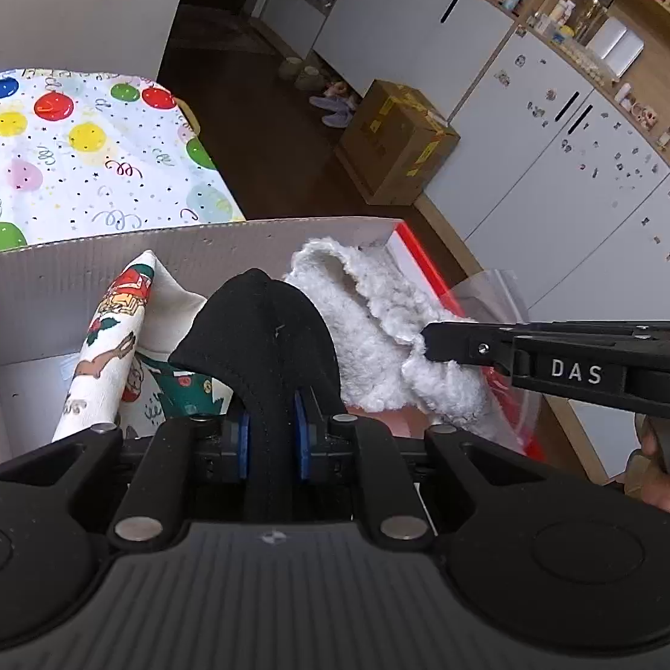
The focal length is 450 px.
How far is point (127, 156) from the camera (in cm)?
39.5
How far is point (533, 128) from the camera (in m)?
1.39
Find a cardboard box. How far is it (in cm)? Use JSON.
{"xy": [395, 145], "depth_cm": 161.9}
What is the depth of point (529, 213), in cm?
148.6
